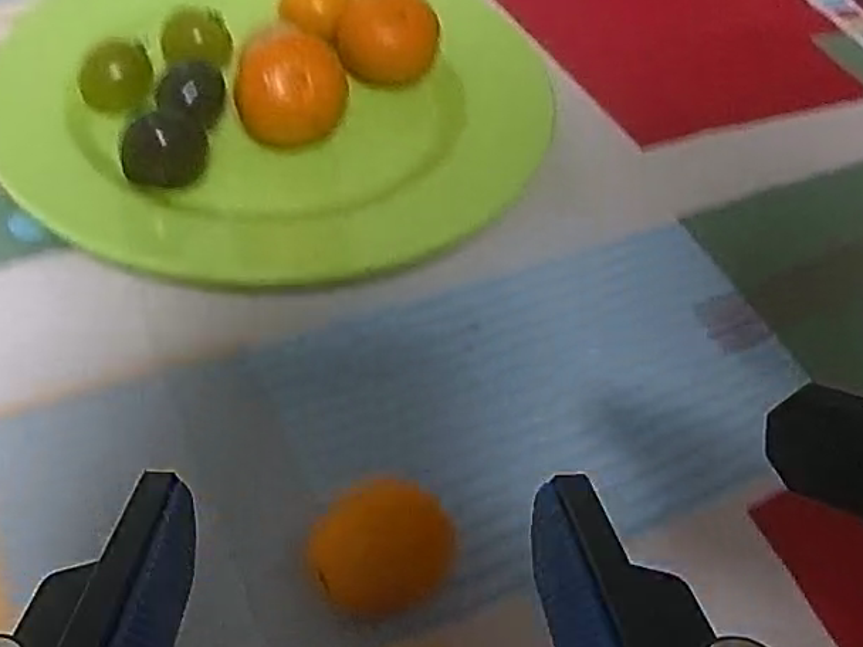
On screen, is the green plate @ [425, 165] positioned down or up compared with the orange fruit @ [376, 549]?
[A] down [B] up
B
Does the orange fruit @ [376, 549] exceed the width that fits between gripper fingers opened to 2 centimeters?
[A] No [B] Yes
B
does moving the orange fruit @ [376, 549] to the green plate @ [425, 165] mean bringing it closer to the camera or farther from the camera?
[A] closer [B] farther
B
